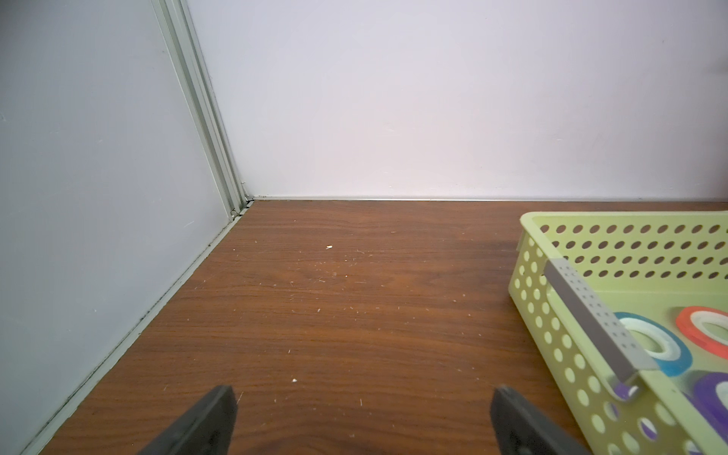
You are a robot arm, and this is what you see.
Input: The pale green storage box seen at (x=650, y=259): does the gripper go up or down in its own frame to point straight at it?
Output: down
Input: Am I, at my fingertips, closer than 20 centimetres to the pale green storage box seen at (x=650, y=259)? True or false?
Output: false
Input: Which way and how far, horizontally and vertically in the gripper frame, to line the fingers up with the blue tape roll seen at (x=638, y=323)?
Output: 0.251 metres right and 0.077 metres down
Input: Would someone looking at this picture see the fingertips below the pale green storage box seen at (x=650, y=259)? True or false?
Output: true
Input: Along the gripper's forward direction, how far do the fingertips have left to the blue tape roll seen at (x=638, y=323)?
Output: approximately 0.115 metres
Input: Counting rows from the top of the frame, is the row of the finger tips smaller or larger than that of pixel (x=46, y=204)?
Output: larger
